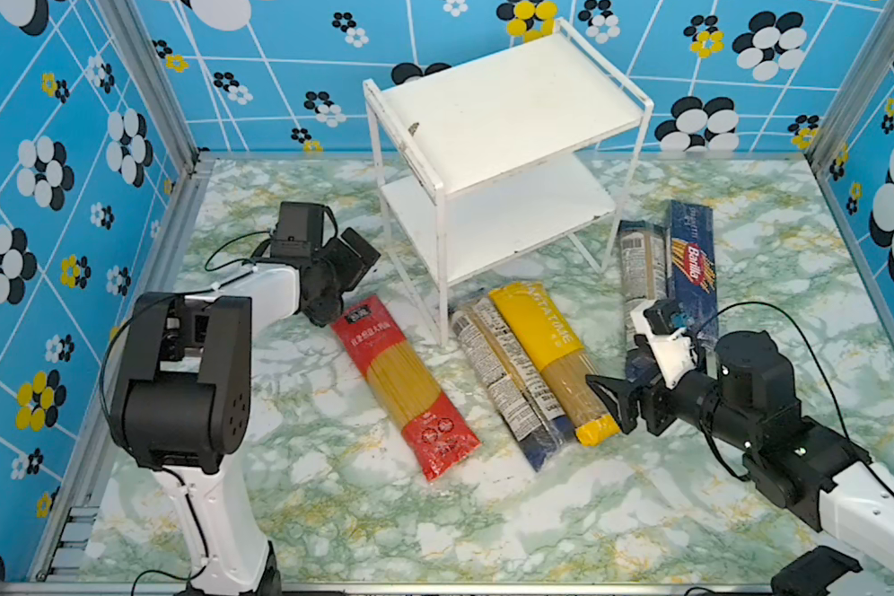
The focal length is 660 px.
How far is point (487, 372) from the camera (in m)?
0.925
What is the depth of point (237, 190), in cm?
118.0
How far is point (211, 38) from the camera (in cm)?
107.5
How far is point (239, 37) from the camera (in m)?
1.077
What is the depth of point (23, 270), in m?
0.822
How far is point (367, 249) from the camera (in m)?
0.940
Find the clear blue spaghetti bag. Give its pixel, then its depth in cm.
(489, 346), 94.2 cm
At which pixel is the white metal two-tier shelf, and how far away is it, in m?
(487, 158), 0.766 m
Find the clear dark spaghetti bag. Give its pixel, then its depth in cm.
(644, 247), 105.5 cm
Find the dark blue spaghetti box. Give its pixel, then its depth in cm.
(684, 221), 108.3 cm
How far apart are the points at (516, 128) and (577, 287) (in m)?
0.353
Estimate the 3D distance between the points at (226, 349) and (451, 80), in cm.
46.6
